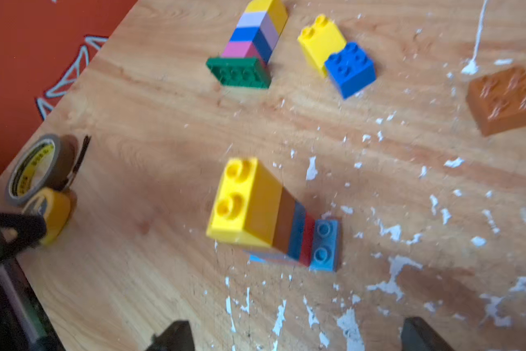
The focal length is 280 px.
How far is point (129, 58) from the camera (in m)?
0.425
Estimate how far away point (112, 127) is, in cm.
36.2
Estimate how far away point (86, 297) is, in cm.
25.8
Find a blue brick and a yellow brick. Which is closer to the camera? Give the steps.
Blue brick: at (350, 66), depth ≈ 22.9 cm
Yellow brick: at (243, 217), depth ≈ 11.5 cm
Compare the depths: 11.5 < 22.9
Answer: yellow brick
